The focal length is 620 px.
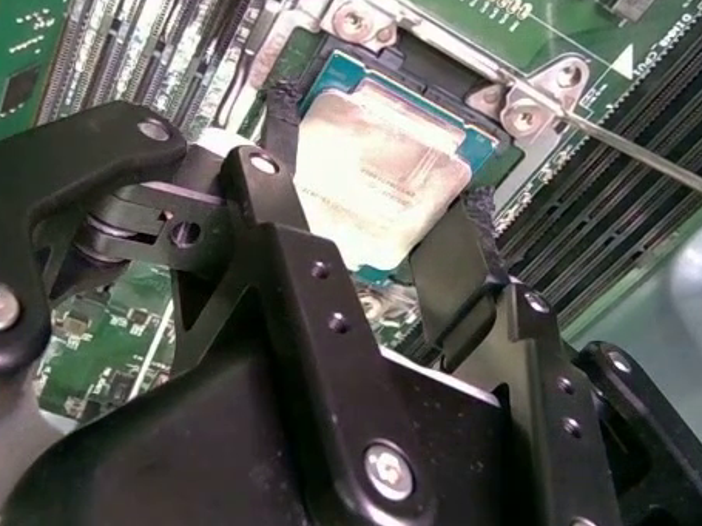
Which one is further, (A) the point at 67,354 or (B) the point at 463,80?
(A) the point at 67,354

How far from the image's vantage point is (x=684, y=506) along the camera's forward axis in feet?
0.313

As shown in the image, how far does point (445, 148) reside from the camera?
0.470 feet

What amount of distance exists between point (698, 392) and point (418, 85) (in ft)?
0.341

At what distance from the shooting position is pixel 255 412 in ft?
0.228

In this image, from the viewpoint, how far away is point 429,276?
0.486ft

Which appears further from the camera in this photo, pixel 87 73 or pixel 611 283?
pixel 611 283

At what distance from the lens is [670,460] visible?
10.0 centimetres

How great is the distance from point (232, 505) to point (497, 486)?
3.7 centimetres

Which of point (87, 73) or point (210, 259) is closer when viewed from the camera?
point (210, 259)

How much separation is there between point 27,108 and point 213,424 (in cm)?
10.1

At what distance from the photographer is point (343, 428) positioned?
65 mm

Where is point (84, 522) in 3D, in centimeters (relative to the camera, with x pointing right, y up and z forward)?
(-2.2, -2.2, 5.1)

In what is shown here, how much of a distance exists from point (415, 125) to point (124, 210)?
7.1cm

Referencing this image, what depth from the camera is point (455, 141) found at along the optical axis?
0.143 m

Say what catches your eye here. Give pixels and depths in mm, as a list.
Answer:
- thin locking lever [693, 178]: 111 mm
- cpu [372, 178]: 146 mm

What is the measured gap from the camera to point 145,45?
132 mm

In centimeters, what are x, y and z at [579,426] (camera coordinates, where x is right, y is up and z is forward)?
(3.2, -2.3, 9.0)
